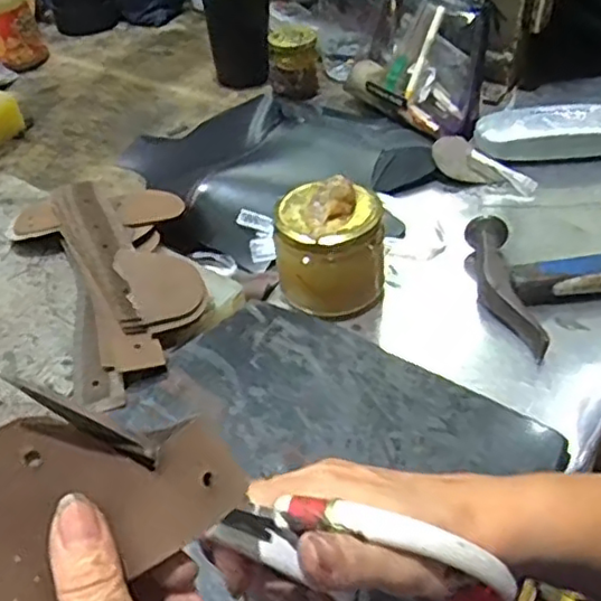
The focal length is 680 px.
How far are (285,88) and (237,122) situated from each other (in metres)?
0.137

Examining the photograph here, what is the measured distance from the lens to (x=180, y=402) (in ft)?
1.442

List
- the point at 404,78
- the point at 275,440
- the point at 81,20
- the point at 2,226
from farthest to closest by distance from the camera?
the point at 81,20
the point at 404,78
the point at 2,226
the point at 275,440

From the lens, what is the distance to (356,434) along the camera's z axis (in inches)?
16.64

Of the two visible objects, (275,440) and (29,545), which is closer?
(29,545)

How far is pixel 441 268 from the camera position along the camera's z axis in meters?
0.590

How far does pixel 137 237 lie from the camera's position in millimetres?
547

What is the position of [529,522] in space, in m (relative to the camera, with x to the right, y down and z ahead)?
(0.093, 0.089, 0.285)

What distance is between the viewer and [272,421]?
16.93 inches

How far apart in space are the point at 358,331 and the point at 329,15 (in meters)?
0.579

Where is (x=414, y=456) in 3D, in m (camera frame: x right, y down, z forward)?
(0.067, 0.090, 0.411)

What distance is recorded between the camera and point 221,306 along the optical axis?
0.522 metres

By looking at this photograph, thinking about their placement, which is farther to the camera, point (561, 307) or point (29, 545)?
point (561, 307)

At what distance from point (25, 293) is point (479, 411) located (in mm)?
349

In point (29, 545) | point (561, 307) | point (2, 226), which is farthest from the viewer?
point (2, 226)

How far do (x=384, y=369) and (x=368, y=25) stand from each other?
0.530 m

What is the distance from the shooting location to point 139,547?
228 millimetres

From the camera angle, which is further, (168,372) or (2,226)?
(2,226)

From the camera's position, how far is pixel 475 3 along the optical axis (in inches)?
25.34

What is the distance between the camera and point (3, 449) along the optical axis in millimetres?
213

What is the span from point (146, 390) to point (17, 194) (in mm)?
289

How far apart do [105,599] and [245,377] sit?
9.83 inches

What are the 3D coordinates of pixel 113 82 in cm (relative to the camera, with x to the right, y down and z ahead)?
(-25.0, -29.3, 88.9)
